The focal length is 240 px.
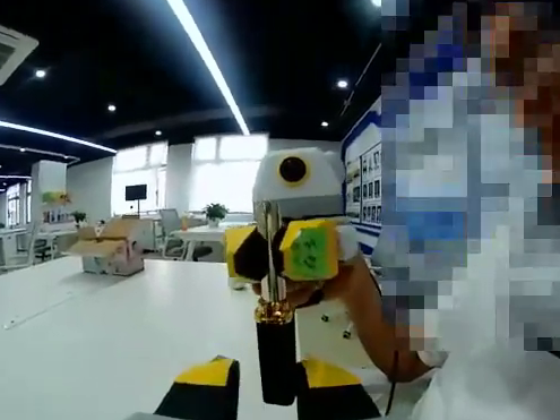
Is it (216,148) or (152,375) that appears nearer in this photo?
(152,375)

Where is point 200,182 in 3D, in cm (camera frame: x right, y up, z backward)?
(-170.8, 62.4, -499.0)

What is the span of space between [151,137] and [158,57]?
3.004m

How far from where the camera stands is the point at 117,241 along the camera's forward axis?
0.655m

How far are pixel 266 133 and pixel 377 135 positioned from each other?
2.744 metres

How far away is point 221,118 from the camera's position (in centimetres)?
447.0

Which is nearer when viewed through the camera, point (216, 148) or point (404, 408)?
point (404, 408)

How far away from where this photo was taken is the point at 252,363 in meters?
0.286

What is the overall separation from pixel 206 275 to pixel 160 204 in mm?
4921

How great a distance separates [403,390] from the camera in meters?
0.210

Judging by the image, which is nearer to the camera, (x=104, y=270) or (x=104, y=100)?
(x=104, y=270)

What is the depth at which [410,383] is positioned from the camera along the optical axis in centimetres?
22.1

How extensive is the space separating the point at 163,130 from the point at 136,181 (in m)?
1.422

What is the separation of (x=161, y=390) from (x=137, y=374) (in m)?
0.051

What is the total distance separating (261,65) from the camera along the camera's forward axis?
286.3cm

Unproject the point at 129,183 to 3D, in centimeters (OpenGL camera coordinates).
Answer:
(-362.2, 76.2, -497.2)

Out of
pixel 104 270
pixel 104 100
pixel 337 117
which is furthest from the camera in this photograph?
pixel 337 117

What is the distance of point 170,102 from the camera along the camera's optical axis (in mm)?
3576

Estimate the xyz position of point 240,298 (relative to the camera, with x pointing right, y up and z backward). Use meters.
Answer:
(-0.096, -0.213, -0.547)

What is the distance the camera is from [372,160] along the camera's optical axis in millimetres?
3238

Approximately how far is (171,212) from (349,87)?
320.7cm

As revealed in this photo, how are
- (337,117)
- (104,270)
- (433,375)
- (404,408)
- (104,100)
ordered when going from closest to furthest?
(404,408), (433,375), (104,270), (104,100), (337,117)

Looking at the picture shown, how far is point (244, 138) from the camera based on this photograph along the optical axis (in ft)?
16.789
